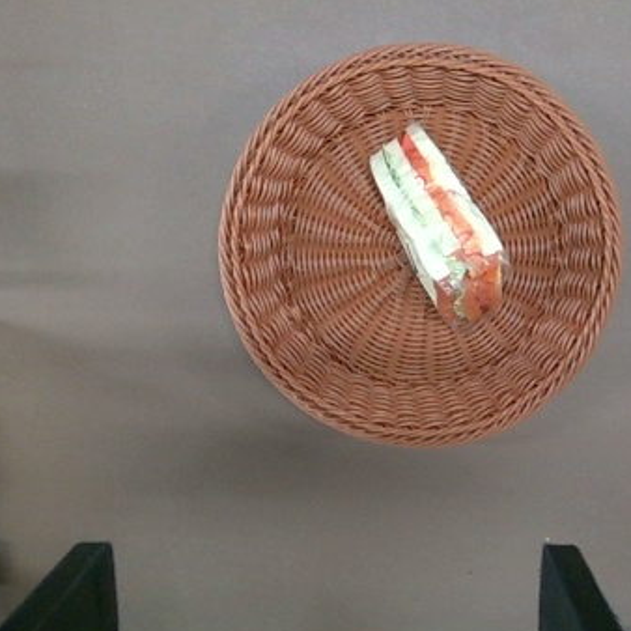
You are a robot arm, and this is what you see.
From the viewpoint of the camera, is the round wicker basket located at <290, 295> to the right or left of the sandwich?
left

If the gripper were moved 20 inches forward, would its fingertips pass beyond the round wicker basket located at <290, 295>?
yes

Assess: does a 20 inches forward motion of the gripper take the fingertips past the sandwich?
yes

